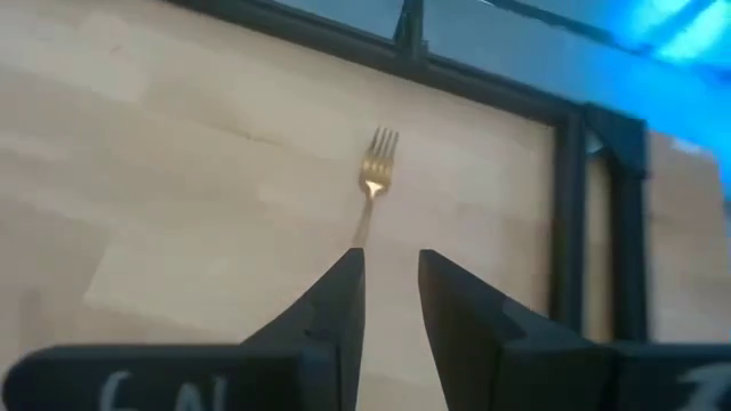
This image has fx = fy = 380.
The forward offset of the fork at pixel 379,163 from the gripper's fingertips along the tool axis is 193 mm.
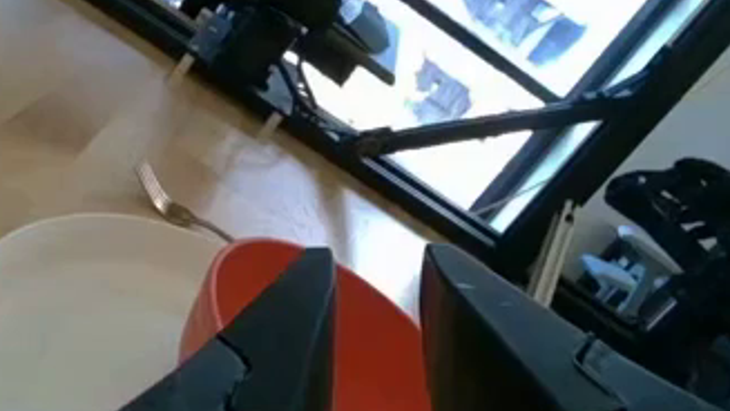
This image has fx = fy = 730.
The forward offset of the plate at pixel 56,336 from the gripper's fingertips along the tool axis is 183 mm.
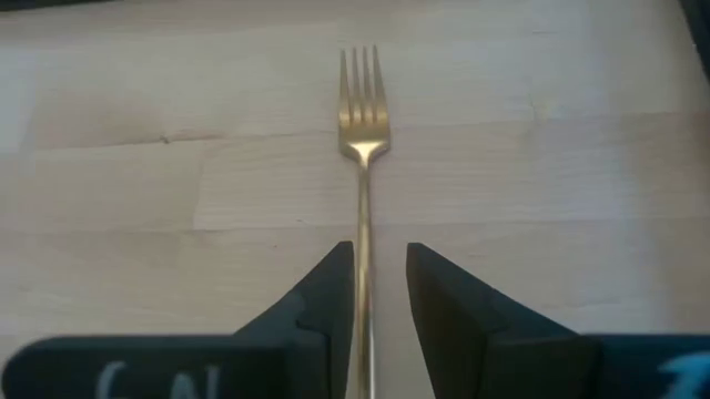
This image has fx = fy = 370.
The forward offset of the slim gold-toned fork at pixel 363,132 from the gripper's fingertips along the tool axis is 65 mm.
